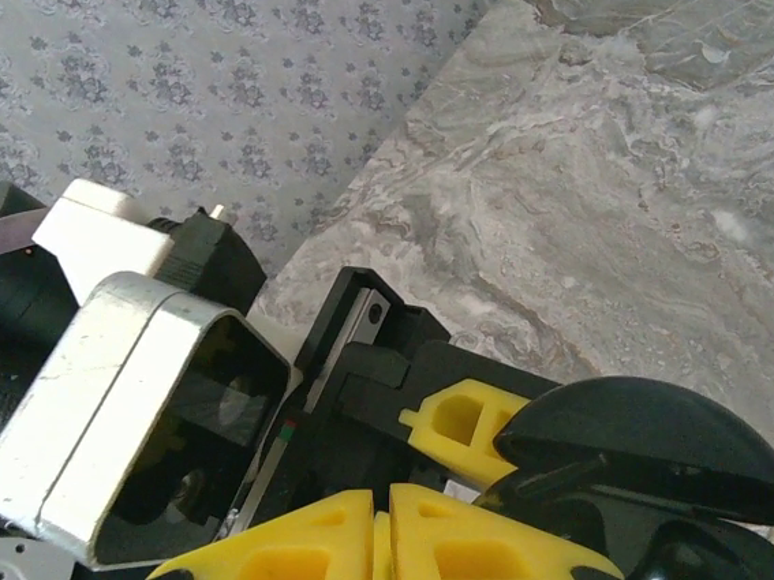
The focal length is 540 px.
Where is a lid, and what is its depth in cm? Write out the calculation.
Pixel: (669, 445)
Edges: (647, 501), (666, 384)
Span in the image = √((666 − 647)² + (501 − 384)²) = 119 px
Real span ≈ 2.0 cm
Depth = focal length × real span / span in the image = 540 × 2.0 / 119 = 9.1 cm
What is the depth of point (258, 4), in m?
0.60
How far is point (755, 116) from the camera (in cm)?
39.6
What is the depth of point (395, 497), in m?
0.08
